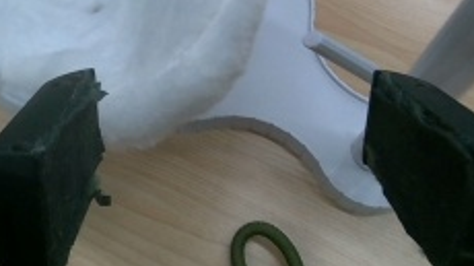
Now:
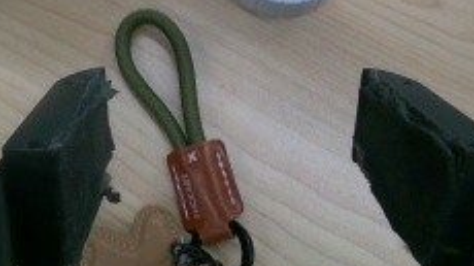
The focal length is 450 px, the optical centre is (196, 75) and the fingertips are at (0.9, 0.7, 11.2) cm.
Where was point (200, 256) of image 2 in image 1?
out of view
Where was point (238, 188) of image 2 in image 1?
out of view
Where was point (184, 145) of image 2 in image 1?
out of view
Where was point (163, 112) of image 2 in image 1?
out of view
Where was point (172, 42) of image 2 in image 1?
[281, 248]
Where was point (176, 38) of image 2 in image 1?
[284, 243]
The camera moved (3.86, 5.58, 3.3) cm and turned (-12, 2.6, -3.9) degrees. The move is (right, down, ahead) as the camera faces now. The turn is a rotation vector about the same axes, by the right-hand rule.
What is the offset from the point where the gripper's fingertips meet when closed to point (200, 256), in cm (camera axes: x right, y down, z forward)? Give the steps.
In image 1: out of view, so can't triangulate
Depth by eye ≈ 17.3 cm
Right of the camera = (x − centre x) × depth / focal length = (200 − 196) × 17.3 / 450 = 0.2 cm
Down from the camera = (y − centre y) × depth / focal length = (256 − 75) × 17.3 / 450 = 7.0 cm
From the fingertips = (right, down, depth) − fingertips = (0.2, 7.0, 17.3) − (0.9, 0.7, 11.2) = (-0.7, 6.3, 6.1) cm
Is that point where the fingertips would close? no
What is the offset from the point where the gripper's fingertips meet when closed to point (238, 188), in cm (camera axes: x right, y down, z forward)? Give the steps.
In image 1: out of view, so can't triangulate
Depth by eye ≈ 19.1 cm
Right of the camera = (x − centre x) × depth / focal length = (238 − 196) × 19.1 / 450 = 1.8 cm
Down from the camera = (y − centre y) × depth / focal length = (188 − 75) × 19.1 / 450 = 4.8 cm
From the fingertips = (right, down, depth) − fingertips = (1.8, 4.8, 19.1) − (0.9, 0.7, 11.2) = (0.9, 4.1, 7.9) cm
Is that point where the fingertips would close? no
